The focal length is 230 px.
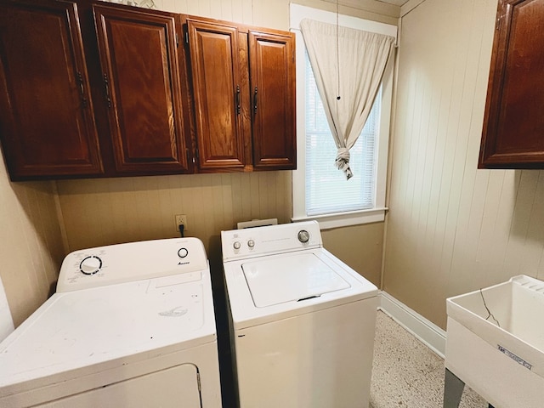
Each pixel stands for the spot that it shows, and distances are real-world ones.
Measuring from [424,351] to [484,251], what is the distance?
0.91m

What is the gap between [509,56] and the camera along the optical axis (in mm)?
1049

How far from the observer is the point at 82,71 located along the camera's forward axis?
1.10 meters

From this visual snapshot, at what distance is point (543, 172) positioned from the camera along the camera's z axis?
124 cm

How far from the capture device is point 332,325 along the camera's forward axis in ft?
3.56

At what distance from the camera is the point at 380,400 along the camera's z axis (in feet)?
4.79

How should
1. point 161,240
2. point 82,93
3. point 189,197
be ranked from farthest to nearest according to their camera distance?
point 189,197
point 161,240
point 82,93

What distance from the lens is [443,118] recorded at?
1.69 m

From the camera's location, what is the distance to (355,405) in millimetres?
1250

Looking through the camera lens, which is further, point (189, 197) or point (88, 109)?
point (189, 197)

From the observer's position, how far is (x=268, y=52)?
1368mm

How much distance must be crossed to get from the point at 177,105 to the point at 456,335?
182 centimetres

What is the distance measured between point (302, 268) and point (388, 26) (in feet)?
6.78

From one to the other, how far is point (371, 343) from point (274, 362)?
0.52 m

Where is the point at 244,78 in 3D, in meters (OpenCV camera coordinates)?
(-0.16, -0.73, 1.35)

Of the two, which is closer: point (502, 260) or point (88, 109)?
point (88, 109)

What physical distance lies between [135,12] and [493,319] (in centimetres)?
241

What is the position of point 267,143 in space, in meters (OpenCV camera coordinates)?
(-0.03, -0.38, 1.47)

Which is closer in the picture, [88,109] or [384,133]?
[88,109]

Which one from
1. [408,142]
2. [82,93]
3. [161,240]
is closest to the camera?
[82,93]

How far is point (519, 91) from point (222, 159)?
1.46 meters

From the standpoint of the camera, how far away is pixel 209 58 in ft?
4.17

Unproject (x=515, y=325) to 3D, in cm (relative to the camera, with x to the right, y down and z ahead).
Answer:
(130, 65, 124)
